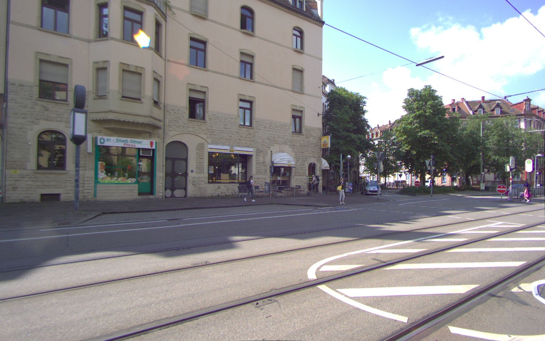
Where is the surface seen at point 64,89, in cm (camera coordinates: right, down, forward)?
(-1137, -432, 1514)

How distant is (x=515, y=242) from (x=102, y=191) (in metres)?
17.8

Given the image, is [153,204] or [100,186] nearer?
[153,204]

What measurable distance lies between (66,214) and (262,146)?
13.7 m

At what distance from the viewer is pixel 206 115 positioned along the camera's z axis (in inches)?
763

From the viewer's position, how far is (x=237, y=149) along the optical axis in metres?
20.7

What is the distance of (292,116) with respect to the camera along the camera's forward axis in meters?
24.5

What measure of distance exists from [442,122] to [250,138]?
26677 mm

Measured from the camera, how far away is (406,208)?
14.3m

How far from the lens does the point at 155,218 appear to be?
1147 centimetres

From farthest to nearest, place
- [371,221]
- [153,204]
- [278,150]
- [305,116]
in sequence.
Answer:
[305,116] > [278,150] > [153,204] > [371,221]

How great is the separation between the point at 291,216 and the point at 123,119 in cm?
1098

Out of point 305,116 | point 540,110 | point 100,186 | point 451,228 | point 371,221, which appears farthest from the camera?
point 540,110

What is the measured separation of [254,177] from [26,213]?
1342 centimetres

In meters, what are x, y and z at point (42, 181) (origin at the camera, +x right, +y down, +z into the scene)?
(-11.83, 0.43, 14.26)

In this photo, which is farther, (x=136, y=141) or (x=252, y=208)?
(x=136, y=141)

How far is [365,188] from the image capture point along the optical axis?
101 feet

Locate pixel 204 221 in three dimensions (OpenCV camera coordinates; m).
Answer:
(-2.51, 1.68, 9.99)

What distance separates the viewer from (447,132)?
35500 mm

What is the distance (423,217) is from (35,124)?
1853 cm

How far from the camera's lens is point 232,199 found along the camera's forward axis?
56.9ft

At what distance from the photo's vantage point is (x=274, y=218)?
10.5 meters

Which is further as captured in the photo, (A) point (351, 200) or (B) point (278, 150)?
(B) point (278, 150)
